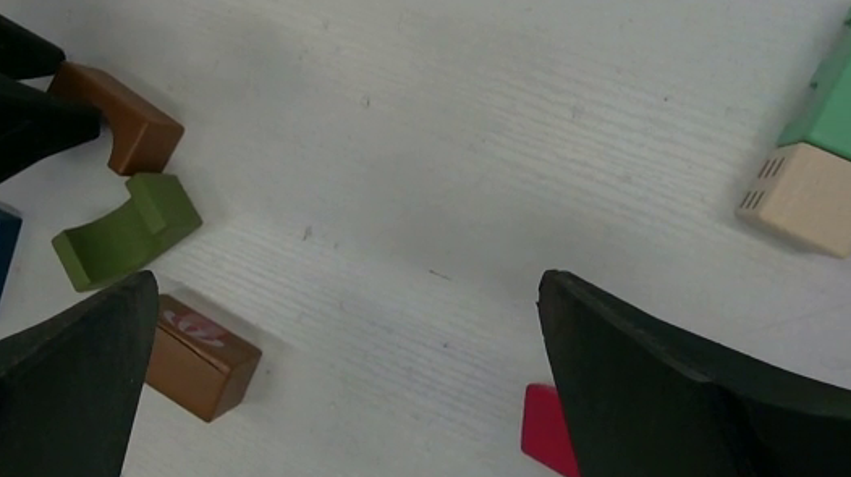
Input: If the screen darkens row by row starting at the bottom, which of the pale block at (x=803, y=196) or the brown block at (x=203, y=366) goes dark first?
Output: The brown block.
Input: If the pale block at (x=803, y=196) were moved to the other side of the brown block at (x=203, y=366), which way would it travel in the picture, right or left?
Output: Left.
Input: To centre the brown block at (x=203, y=366), which direction would be counterproductive to pan, right or left?
Output: Right.
